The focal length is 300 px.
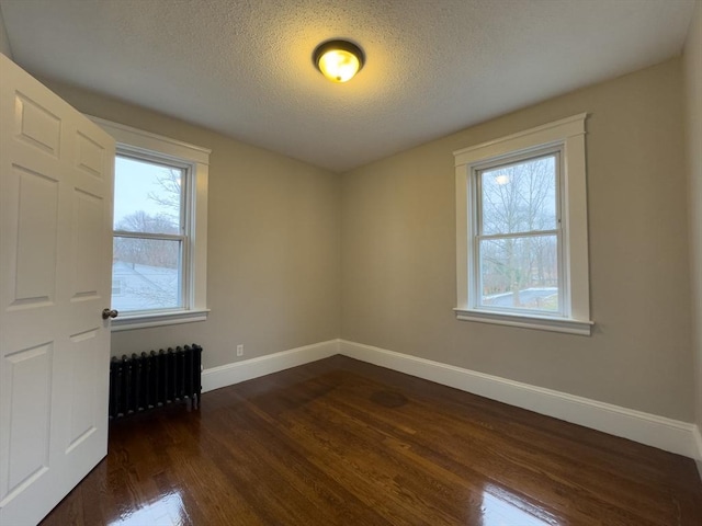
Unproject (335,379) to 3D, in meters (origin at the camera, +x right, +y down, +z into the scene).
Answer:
(-0.18, 1.29, 3.33)

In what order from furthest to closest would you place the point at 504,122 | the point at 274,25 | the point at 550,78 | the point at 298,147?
the point at 298,147, the point at 504,122, the point at 550,78, the point at 274,25

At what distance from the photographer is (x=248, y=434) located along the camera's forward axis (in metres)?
2.23

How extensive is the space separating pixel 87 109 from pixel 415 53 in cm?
257

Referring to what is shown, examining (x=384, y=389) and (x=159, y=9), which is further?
(x=384, y=389)

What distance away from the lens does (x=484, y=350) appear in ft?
9.55

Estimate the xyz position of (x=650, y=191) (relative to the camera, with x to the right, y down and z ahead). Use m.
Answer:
(2.11, -0.50, 2.12)

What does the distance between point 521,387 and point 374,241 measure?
2.24 metres

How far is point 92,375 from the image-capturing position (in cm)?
184

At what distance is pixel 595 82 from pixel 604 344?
6.58 feet

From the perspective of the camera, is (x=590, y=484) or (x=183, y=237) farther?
(x=183, y=237)

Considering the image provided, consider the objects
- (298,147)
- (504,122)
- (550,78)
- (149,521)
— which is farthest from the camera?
(298,147)

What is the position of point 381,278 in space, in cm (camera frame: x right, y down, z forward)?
(39, 20, 387)

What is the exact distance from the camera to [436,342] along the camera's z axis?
3.29m

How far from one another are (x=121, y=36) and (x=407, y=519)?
10.4 feet

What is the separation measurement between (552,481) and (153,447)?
2.53m

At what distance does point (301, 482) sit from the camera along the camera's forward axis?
1732 millimetres

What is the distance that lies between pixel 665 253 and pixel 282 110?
312cm

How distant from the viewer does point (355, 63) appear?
6.62ft

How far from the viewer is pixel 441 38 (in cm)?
187

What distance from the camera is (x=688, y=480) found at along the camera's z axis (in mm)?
1741

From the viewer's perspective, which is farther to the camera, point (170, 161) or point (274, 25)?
point (170, 161)

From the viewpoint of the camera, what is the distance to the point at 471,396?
9.55 feet
